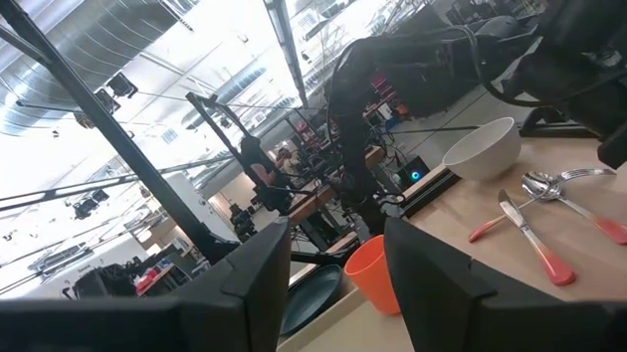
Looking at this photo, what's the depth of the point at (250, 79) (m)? around 5.052m
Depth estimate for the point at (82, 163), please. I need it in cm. around 404.8cm
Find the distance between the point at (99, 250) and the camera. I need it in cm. around 480.9cm
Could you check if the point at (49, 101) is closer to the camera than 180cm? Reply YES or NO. NO
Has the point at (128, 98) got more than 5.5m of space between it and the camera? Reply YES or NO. NO
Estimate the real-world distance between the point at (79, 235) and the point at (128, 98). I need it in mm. around 2404mm
